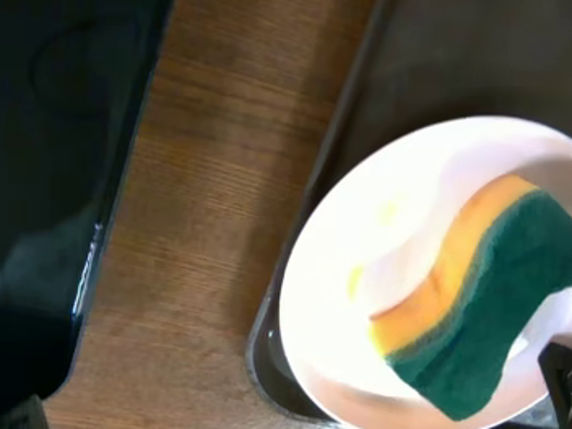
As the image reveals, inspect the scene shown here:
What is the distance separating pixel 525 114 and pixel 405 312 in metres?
0.117

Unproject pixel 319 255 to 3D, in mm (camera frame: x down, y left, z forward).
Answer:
(20, -17, 258)

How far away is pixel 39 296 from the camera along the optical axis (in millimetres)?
256

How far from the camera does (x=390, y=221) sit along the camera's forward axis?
26.5 cm

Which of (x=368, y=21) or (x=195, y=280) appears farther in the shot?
(x=195, y=280)

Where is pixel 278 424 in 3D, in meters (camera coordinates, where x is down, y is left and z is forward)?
(0.123, 0.004, 0.305)

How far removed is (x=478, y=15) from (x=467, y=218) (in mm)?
95

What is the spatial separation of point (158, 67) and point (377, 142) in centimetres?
10.5

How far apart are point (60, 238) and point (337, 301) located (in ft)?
0.452

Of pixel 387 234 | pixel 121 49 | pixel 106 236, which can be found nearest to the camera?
pixel 121 49

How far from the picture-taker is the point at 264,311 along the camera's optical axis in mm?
262

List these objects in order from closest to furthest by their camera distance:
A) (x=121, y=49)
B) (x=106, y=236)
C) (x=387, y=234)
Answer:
(x=121, y=49), (x=106, y=236), (x=387, y=234)

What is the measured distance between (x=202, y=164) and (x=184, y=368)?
0.368 feet

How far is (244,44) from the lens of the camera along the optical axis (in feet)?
0.763

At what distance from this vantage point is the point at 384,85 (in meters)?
0.245

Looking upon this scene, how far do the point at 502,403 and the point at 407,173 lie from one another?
158mm

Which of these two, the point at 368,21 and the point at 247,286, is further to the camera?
the point at 247,286

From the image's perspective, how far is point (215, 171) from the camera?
9.80 inches

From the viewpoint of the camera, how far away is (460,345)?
256 millimetres

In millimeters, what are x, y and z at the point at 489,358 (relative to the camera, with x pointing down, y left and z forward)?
(73, -104, 261)

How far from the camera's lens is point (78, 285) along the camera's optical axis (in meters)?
0.257

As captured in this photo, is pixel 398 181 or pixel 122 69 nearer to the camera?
pixel 122 69

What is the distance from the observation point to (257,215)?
10.20 inches
